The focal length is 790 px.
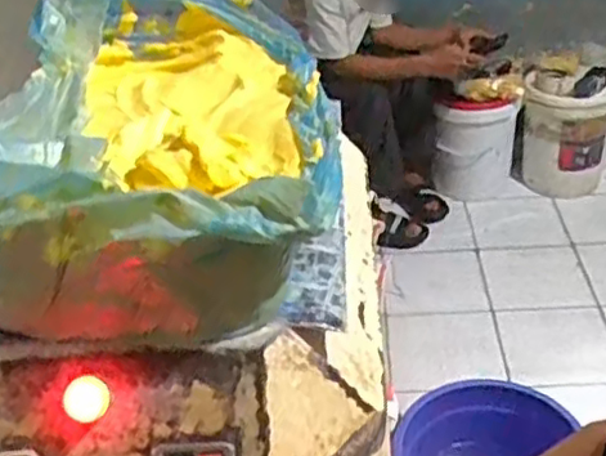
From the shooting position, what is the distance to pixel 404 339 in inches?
79.26

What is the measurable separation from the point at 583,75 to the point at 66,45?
2031 mm

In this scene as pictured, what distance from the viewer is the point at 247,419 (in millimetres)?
533

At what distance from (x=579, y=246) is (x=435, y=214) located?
43.6cm

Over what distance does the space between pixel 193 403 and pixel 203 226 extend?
130 millimetres

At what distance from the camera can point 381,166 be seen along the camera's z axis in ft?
7.921

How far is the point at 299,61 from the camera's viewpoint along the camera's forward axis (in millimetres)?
756

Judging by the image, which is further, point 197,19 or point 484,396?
point 484,396

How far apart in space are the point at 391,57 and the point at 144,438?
5.836 ft

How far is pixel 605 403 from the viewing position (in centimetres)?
182.1

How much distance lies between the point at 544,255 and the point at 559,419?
0.867m

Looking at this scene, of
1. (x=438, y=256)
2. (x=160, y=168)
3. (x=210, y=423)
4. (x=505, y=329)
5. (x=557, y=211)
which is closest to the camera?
(x=210, y=423)

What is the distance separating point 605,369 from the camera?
1.882 meters

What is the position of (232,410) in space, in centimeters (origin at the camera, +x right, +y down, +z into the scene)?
(-4.7, 12.2, 53.4)

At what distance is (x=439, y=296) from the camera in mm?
2104

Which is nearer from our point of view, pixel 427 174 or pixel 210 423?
pixel 210 423

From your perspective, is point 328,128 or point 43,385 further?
point 328,128

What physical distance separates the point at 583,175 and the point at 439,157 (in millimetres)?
462

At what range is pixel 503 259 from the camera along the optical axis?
221.2 centimetres

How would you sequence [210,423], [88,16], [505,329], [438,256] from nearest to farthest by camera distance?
[210,423], [88,16], [505,329], [438,256]

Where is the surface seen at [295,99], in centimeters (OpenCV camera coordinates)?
(-0.7, -11.4, 70.3)

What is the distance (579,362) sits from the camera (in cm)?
189.9

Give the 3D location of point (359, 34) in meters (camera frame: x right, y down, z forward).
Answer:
(0.156, -0.533, 2.163)
